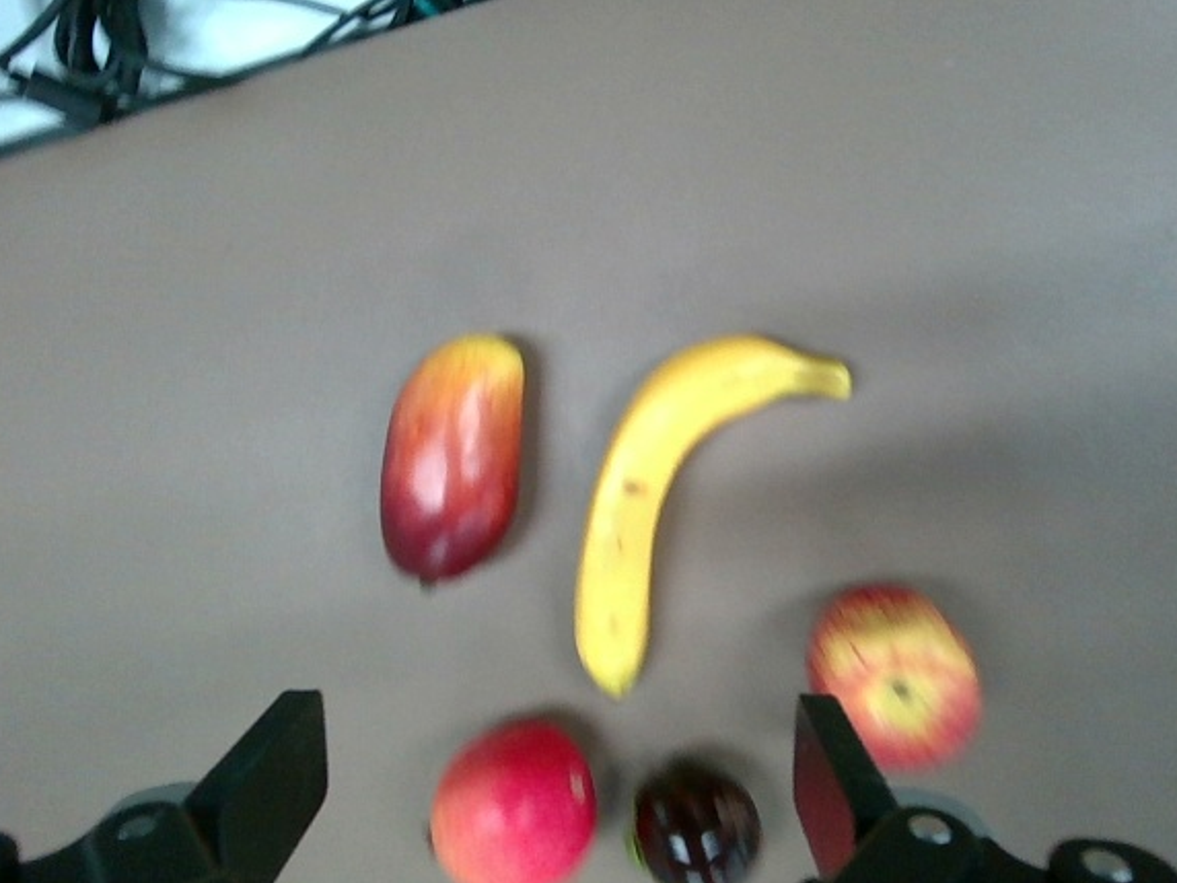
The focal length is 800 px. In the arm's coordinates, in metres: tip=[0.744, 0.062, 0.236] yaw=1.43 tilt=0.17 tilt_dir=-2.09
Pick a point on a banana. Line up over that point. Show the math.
Banana: pixel (655, 509)
Where the gripper would land: (664, 543)
Error right in the image ~ -0.001 m
Error up in the image ~ 0.021 m
Image right, in the arm's axes = (cos(yaw), sin(yaw)) = (cos(1.43), sin(1.43)) = (0.140, 0.990)
Image up, in the arm's axes = (-sin(yaw), cos(yaw)) = (-0.990, 0.140)
Move = error right * image right + error up * image up = -0.001 * (0.140, 0.990) + 0.021 * (-0.990, 0.140) = (-0.021, 0.002) m
Target = tip + move = (0.744, 0.062) + (-0.021, 0.002) = (0.723, 0.064) m
Distance to move = sqrt((-0.021)**2 + 0.002**2) = 0.021 m
Lined up to begin with (within 0.02 m)? 0.021 >= 0.02, so no
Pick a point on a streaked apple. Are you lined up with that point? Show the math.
Streaked apple: pixel (896, 678)
Where the gripper would land: (664, 543)
Error right in the image ~ 0.099 m
Error up in the image ~ -0.046 m
Image right, in the arm's axes = (cos(yaw), sin(yaw)) = (cos(1.43), sin(1.43)) = (0.140, 0.990)
Image up, in the arm's axes = (-sin(yaw), cos(yaw)) = (-0.990, 0.140)
Move = error right * image right + error up * image up = 0.099 * (0.140, 0.990) + (-0.046) * (-0.990, 0.140) = (0.059, 0.092) m
Target = tip + move = (0.744, 0.062) + (0.059, 0.092) = (0.803, 0.154) m
Distance to move = sqrt(0.059**2 + 0.092**2) = 0.109 m
Lined up (within 0.02 m)? 0.109 >= 0.02, so no
